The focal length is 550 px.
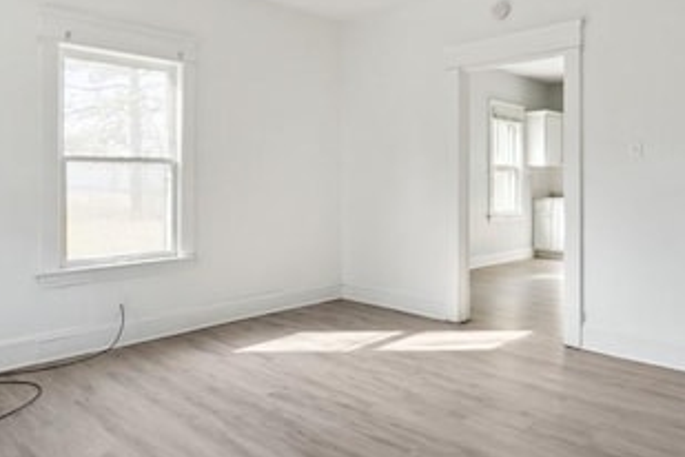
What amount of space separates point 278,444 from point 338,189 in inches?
130

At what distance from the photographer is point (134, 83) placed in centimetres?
402

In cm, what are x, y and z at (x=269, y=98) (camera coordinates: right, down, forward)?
(-68, -120, 490)

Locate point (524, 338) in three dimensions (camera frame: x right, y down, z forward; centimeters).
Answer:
(139, 82, 444)

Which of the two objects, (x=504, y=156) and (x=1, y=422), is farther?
(x=504, y=156)

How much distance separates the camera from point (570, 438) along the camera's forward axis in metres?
2.79

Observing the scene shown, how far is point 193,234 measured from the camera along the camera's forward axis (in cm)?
443

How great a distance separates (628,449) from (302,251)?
3.25 m

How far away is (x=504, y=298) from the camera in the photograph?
19.3 ft

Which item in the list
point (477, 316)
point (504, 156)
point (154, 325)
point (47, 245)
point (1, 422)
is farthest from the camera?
point (504, 156)

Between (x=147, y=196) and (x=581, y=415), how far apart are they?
322 cm

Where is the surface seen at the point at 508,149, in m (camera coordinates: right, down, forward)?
(2.40, -1.19, 8.09)

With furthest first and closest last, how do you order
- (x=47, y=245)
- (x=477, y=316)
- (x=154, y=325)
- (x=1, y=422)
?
(x=477, y=316), (x=154, y=325), (x=47, y=245), (x=1, y=422)

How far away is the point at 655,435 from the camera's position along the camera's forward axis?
9.26 ft

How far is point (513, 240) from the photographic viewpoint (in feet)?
27.5

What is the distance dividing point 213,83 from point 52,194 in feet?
5.19

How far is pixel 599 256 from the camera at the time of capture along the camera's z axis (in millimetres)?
4001

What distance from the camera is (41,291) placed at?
3611 millimetres

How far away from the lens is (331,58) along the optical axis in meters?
5.43

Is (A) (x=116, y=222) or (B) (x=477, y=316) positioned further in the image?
(B) (x=477, y=316)

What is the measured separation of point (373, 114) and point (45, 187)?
2999mm

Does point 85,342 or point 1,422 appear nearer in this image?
point 1,422

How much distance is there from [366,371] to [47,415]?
1.85 m
